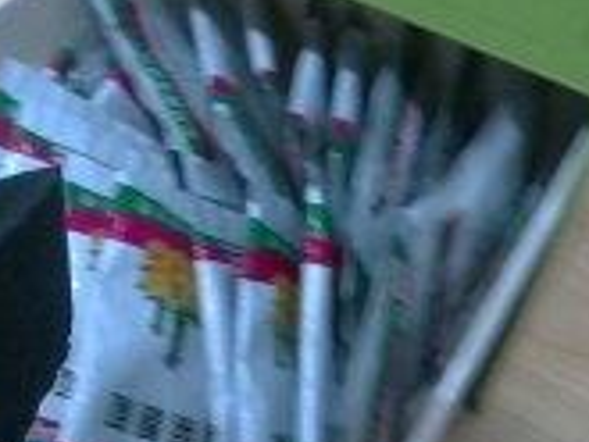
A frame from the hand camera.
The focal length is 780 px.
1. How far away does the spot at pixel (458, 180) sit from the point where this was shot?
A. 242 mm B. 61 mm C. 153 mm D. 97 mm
C.
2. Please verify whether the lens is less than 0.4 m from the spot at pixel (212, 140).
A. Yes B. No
A.
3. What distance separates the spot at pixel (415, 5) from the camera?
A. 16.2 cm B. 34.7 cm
A.
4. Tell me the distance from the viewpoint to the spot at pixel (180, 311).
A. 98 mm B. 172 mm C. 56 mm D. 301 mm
B.
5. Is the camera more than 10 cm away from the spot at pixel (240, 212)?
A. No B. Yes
B.
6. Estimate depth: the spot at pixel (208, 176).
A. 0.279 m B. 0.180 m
B.
